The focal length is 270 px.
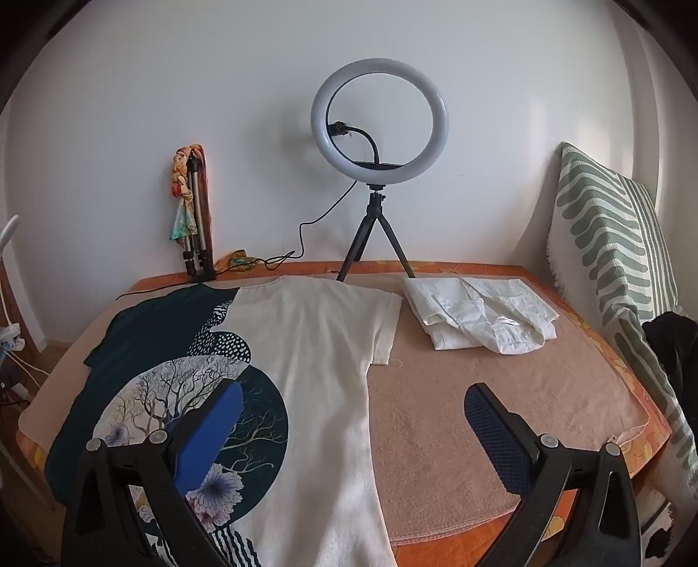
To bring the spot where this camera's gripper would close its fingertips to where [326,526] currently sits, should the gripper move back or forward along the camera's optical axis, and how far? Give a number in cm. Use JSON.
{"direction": "forward", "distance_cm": 4.0}

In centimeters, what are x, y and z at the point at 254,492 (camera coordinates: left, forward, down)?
(9.0, 19.1, 17.9)

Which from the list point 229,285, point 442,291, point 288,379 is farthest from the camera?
point 229,285

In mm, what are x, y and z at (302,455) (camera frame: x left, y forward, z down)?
(49, 236, 157)

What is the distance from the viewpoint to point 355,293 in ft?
1.642

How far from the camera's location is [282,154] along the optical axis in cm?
52.8

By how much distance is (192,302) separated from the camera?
1.584ft

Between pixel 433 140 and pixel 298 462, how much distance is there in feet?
1.668

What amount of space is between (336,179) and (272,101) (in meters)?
0.245

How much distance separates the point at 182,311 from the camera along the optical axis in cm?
45.4

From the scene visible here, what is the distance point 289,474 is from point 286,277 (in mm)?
415

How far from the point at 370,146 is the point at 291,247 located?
0.309m

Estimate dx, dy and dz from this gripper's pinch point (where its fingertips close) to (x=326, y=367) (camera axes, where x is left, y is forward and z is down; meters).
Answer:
(0.034, 0.215, 0.052)

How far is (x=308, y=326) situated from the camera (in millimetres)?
423

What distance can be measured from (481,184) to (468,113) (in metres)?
0.187

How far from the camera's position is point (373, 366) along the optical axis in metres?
0.344

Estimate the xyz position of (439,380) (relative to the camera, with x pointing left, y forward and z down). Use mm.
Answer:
(-111, 319, 102)

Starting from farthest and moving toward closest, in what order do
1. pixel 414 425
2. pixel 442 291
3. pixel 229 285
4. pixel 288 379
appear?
1. pixel 229 285
2. pixel 442 291
3. pixel 288 379
4. pixel 414 425

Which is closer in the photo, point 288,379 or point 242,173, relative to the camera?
point 288,379

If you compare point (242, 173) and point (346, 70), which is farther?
point (242, 173)

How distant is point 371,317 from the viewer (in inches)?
16.70

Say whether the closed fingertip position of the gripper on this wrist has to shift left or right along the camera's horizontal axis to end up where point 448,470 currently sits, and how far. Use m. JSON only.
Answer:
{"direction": "right", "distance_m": 0.094}

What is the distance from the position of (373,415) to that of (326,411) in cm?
5.3

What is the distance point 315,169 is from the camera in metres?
0.554

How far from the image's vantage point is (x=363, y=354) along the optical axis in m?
0.347

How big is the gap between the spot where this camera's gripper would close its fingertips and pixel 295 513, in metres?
0.173

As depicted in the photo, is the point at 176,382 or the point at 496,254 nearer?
the point at 176,382
